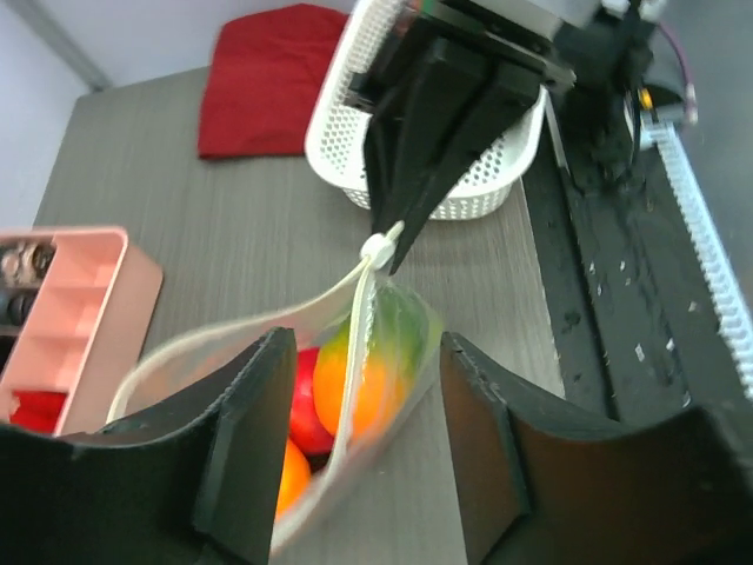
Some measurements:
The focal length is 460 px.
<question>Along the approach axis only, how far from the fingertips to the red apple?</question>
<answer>5.6 cm</answer>
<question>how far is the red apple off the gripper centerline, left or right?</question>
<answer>left by 4.8 cm</answer>
